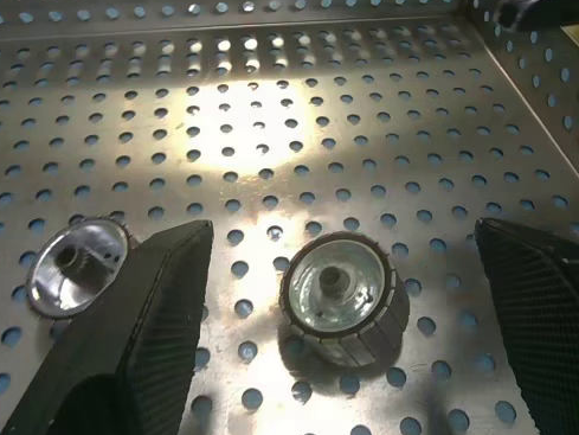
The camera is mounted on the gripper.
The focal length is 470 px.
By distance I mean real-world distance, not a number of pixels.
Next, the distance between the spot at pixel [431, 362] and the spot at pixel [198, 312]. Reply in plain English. Approximately 3.4 inches.
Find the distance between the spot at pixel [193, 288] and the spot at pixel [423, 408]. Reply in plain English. Best guess: 3.5 inches.
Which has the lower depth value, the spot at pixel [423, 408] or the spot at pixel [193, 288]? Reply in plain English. Looks like the spot at pixel [193, 288].
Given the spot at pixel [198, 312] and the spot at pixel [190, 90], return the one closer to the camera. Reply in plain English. Closer: the spot at pixel [198, 312]
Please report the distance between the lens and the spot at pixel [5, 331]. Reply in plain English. Maybe 5.9 inches.
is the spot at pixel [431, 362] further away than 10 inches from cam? No.
